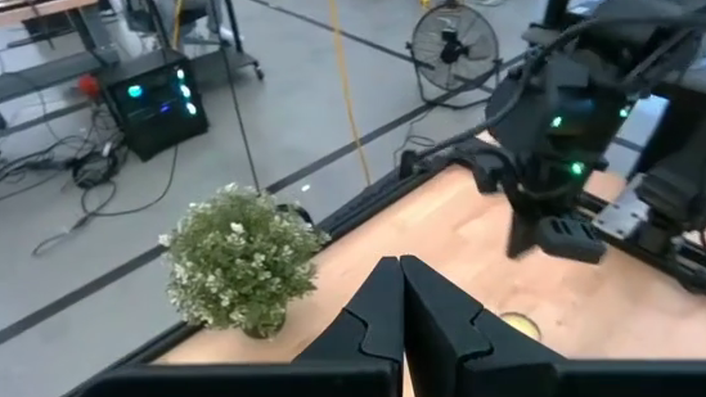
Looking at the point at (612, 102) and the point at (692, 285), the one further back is the point at (692, 285).
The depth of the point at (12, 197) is 214.4 centimeters.
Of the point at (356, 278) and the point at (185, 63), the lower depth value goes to the point at (356, 278).
